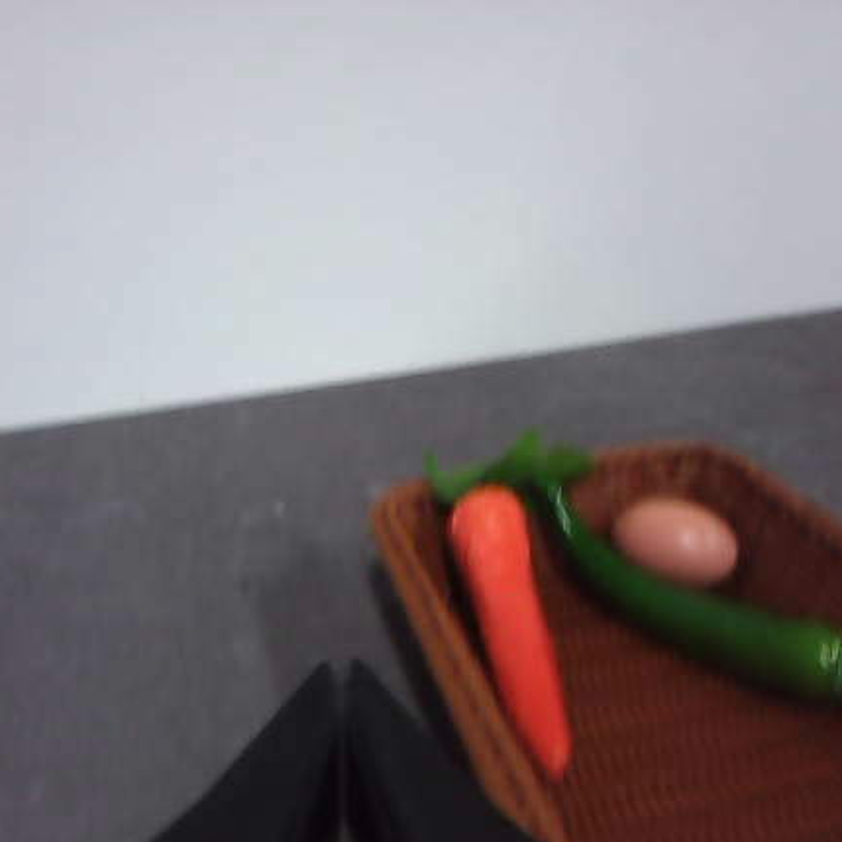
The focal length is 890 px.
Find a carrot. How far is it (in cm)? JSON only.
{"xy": [509, 619], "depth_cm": 38.5}
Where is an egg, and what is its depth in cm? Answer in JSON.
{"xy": [676, 540], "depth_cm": 42.8}
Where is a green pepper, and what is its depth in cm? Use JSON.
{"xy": [682, 611], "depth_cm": 39.9}
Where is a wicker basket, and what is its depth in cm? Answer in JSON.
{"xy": [721, 788], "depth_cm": 34.2}
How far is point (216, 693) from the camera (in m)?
0.430
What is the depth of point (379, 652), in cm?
44.5
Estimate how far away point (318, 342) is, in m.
0.750
